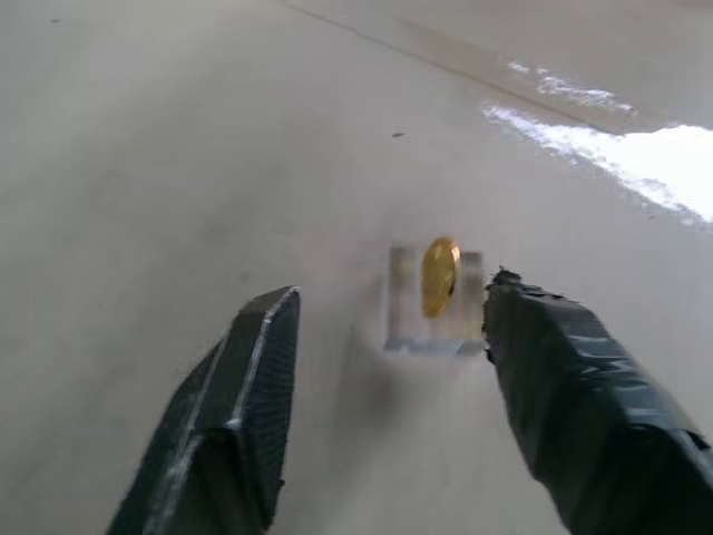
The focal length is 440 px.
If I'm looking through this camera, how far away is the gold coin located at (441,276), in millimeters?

about 117 millimetres

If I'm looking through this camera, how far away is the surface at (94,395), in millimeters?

about 117 millimetres

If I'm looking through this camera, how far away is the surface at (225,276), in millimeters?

about 140 millimetres

